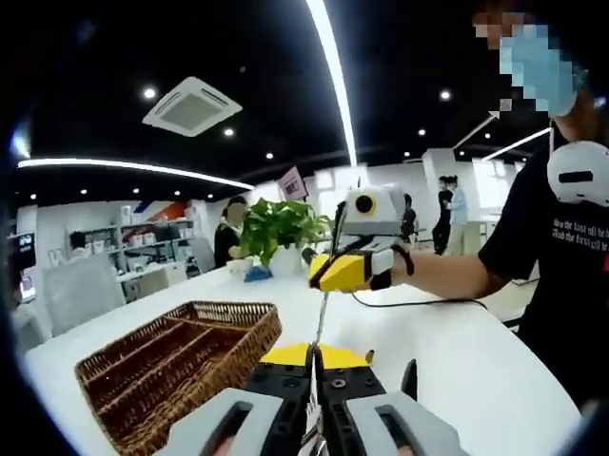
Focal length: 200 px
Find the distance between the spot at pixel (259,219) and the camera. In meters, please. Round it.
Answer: 0.68 meters
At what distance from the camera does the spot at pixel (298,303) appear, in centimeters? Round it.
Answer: 47 centimeters
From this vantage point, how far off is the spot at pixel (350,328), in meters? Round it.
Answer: 0.32 meters
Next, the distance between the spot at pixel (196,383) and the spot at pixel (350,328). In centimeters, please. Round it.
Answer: 26 centimeters
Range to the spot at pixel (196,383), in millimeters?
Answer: 185 millimeters
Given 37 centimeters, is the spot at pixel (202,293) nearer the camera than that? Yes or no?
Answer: no
